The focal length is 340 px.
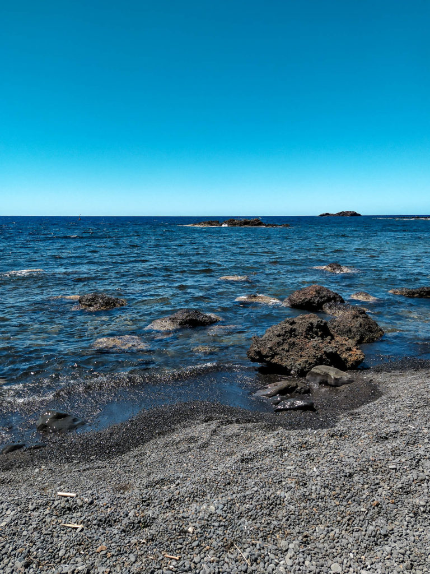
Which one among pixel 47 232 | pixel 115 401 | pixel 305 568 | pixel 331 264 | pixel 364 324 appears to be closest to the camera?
pixel 305 568

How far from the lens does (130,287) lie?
21812 millimetres

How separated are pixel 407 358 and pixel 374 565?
27.8 feet

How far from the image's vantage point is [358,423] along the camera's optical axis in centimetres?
699

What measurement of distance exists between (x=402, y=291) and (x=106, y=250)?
35044 mm

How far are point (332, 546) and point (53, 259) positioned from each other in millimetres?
35021

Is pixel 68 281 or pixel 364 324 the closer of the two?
pixel 364 324

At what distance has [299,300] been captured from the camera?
56.7ft

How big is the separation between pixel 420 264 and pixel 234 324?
25.6 metres

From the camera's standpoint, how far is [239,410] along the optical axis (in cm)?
816

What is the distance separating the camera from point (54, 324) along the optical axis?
14.6 meters

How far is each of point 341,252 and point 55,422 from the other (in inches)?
1564

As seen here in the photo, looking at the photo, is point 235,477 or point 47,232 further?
point 47,232

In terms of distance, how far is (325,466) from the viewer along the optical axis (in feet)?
18.1

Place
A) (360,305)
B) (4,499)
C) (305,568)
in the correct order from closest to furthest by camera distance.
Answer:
(305,568)
(4,499)
(360,305)

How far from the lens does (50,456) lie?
21.6 ft

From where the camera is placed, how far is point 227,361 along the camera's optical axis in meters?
11.2

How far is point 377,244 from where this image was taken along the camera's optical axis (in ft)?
168

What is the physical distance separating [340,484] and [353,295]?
15.6m

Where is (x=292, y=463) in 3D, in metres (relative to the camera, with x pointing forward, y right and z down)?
(5.65, 1.30, 2.96)

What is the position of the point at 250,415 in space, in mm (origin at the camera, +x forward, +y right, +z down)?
(7883, 830, 2998)

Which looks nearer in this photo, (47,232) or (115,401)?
(115,401)

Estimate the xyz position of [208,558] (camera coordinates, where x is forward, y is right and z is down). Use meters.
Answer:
(4.10, -0.08, 3.29)
